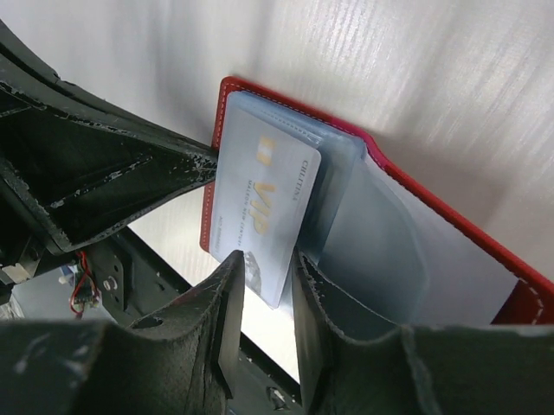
The red cover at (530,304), relative to the gripper: left side or right side?
=> Right.
From fingertips to the credit card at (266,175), what's the distance (centimeters)? Roughly is fine.
=> 4 centimetres.
